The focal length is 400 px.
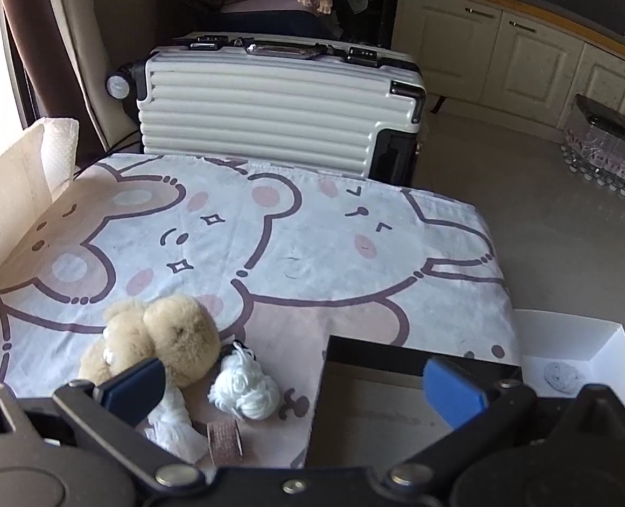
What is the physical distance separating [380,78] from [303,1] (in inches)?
7.11

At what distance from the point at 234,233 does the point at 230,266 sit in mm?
65

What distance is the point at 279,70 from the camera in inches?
22.39

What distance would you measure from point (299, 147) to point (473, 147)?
813 mm

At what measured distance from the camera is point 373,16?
1175 millimetres

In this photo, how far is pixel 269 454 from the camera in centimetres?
34.0

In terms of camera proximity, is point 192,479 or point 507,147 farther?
point 507,147

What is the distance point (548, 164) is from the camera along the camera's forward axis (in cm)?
123.4

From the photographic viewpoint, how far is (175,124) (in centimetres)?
64.9

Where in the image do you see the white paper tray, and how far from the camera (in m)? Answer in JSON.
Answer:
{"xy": [613, 346], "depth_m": 0.569}

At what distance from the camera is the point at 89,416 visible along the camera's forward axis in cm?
6.6

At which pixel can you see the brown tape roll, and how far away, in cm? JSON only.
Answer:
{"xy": [225, 437], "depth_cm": 30.9}

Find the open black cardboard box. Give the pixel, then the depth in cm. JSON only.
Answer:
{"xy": [398, 362], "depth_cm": 37.4}

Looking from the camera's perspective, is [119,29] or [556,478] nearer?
[556,478]

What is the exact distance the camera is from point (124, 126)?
2.290 feet

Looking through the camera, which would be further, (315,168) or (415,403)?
(315,168)

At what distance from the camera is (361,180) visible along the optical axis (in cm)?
64.9

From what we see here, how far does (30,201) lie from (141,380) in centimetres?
60.0

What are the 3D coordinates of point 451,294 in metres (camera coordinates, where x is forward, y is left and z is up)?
(0.507, -0.185, -0.054)

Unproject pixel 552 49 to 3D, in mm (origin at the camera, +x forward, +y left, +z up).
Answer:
(1131, -882, 748)
